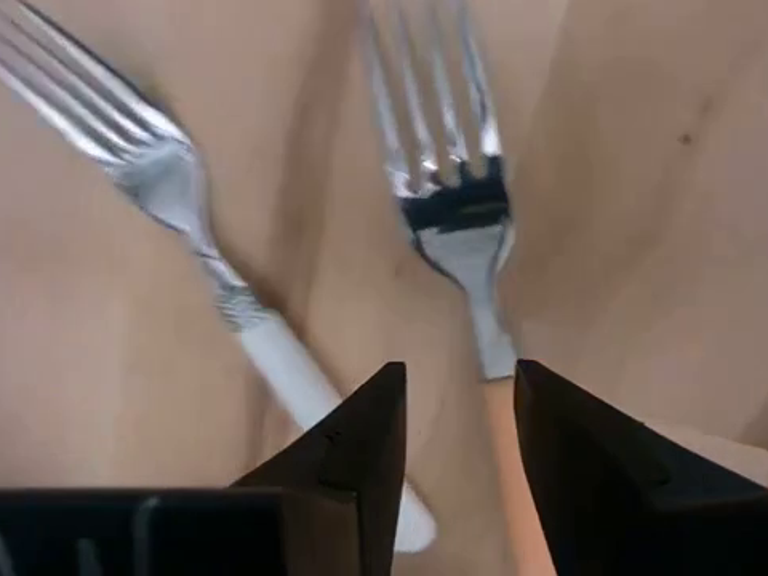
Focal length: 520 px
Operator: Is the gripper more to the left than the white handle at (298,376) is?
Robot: No
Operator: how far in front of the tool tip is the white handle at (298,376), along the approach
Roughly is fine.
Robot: 3 centimetres
